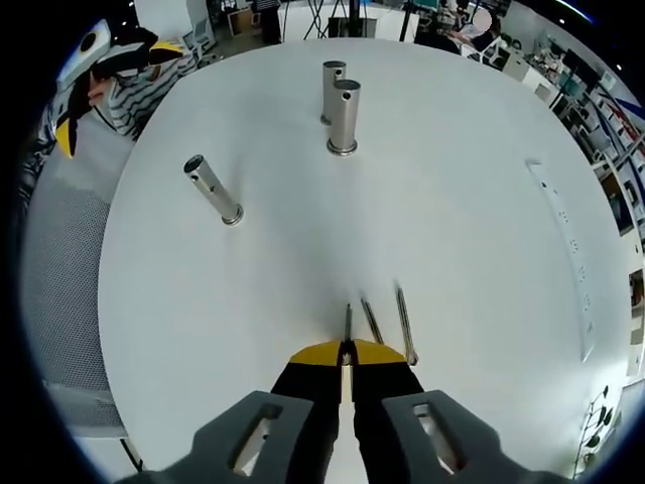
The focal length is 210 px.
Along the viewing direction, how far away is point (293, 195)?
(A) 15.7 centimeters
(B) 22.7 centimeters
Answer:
(A) 15.7 centimeters
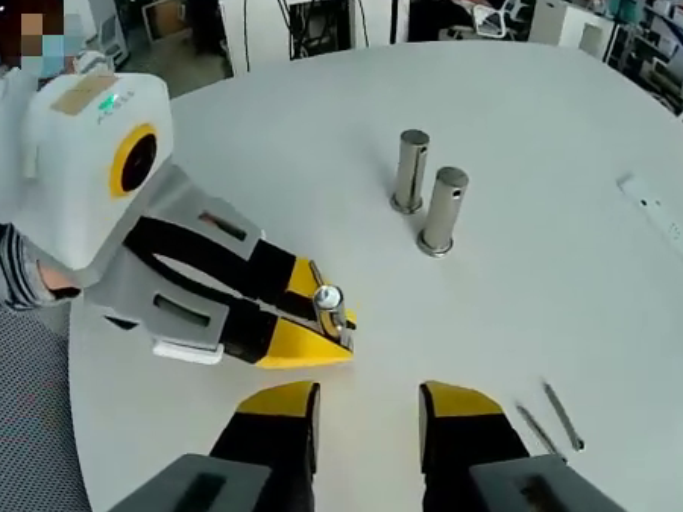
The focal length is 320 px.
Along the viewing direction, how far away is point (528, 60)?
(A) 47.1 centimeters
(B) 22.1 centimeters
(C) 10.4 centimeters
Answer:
(A) 47.1 centimeters
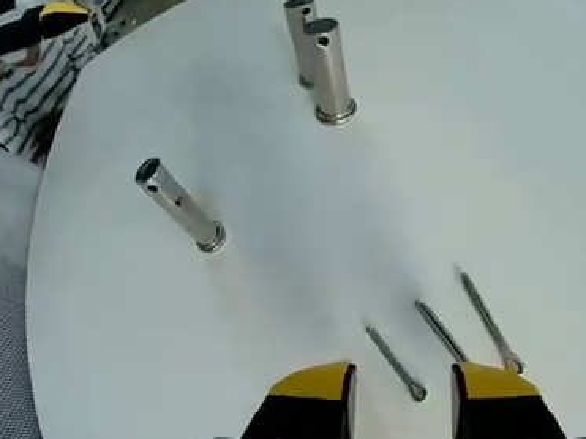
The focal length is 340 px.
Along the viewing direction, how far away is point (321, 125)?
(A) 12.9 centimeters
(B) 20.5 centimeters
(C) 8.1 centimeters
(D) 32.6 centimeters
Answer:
(B) 20.5 centimeters
